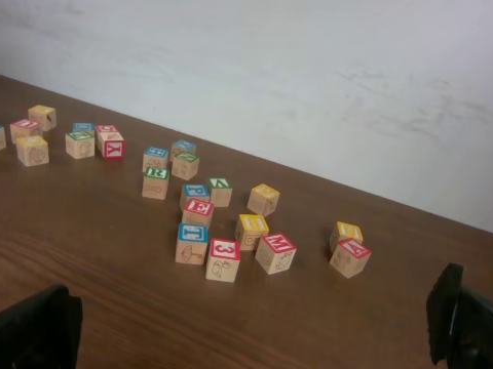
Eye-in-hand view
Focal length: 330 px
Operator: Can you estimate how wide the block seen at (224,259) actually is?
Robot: Close to 29 mm.
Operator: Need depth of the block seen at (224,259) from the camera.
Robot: 328 mm.
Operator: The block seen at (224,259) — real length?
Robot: Roughly 41 mm at its longest.
